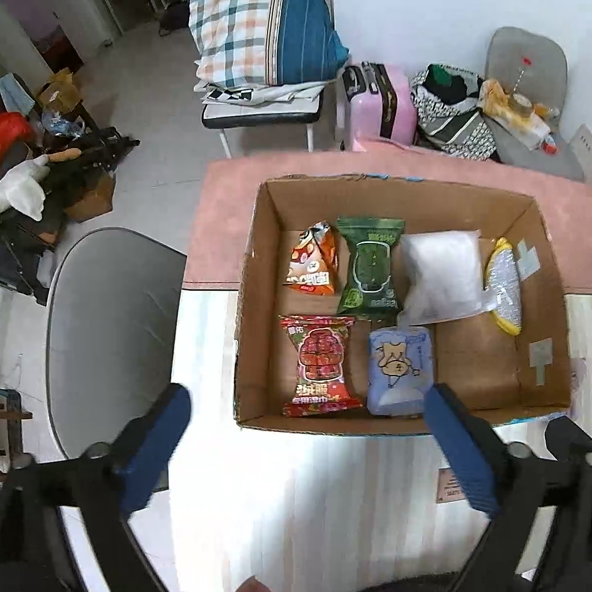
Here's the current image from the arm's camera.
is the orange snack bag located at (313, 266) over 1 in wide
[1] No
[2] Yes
2
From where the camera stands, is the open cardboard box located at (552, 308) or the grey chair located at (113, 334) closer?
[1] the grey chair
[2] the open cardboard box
2
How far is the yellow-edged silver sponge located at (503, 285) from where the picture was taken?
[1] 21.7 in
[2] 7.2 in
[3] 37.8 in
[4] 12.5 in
4
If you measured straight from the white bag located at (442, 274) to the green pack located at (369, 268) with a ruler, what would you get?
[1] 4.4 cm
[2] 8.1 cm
2
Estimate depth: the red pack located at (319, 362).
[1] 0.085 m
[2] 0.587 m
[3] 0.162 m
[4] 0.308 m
4
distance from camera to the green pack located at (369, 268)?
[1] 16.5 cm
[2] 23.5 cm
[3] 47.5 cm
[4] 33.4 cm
4
